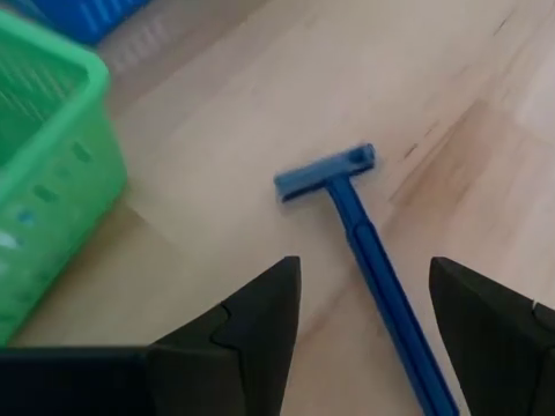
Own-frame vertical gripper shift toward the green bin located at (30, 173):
Up
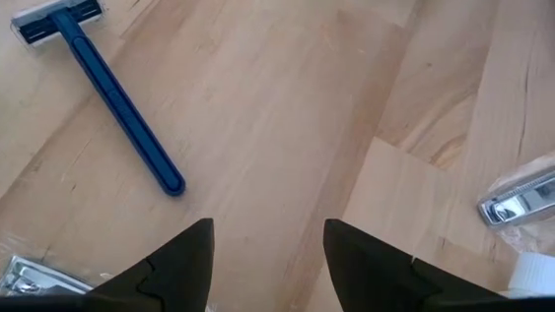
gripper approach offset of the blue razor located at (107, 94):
5.2 cm
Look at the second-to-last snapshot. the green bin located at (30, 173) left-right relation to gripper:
Left
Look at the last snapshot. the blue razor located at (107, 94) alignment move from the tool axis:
7.2 cm left; 4.3 cm up
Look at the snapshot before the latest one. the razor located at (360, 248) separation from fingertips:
1.9 cm
